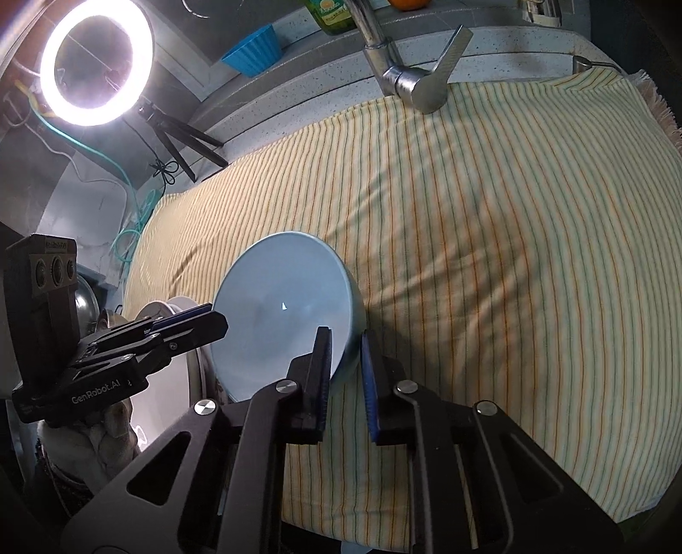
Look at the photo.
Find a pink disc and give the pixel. not in view
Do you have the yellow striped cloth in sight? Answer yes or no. yes
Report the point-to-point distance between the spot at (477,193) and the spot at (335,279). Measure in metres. 0.123 meters
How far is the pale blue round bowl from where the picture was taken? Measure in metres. 0.174 meters
